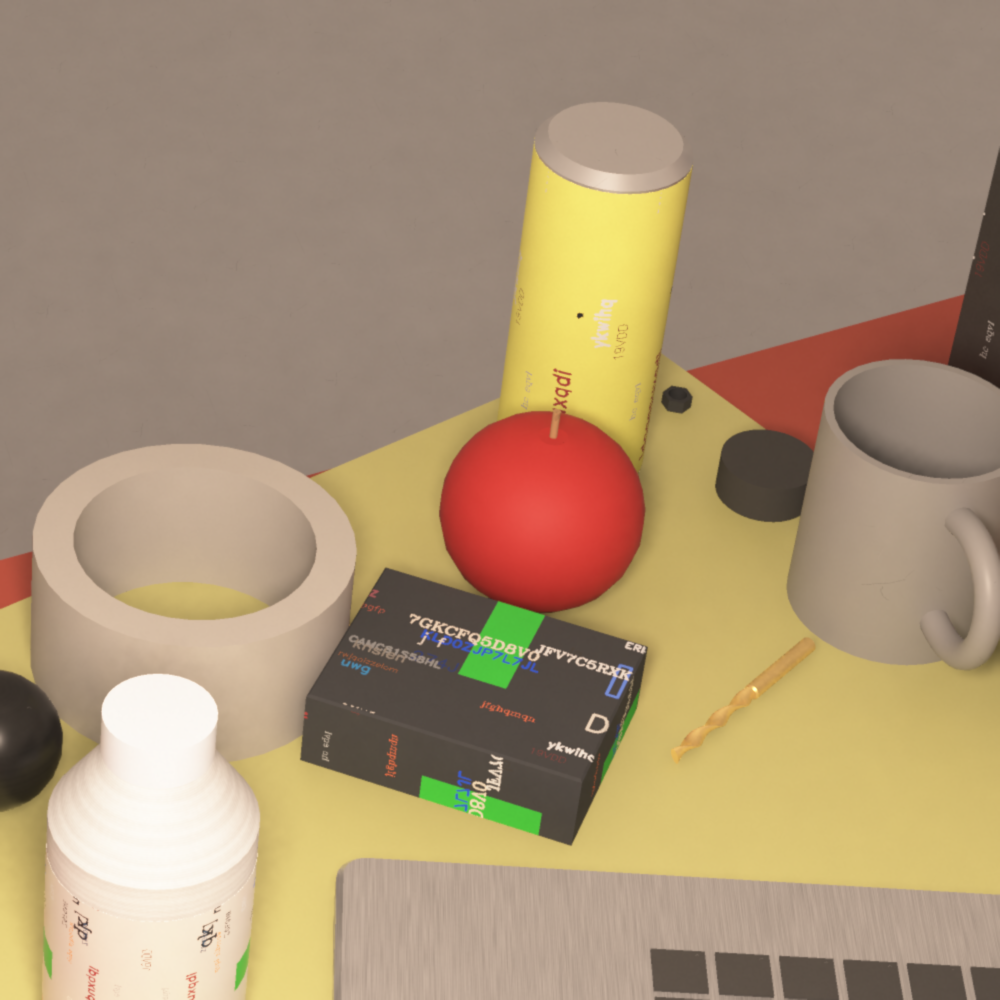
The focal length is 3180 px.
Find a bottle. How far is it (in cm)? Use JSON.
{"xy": [150, 856], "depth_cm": 82.4}
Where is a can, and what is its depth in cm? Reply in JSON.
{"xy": [597, 268], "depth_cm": 104.7}
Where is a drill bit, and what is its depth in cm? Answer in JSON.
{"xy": [747, 695], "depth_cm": 103.2}
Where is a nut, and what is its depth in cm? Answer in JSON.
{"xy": [676, 399], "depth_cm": 116.4}
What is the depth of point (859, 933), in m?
0.940
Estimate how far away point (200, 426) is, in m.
2.573
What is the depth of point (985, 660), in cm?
101.7
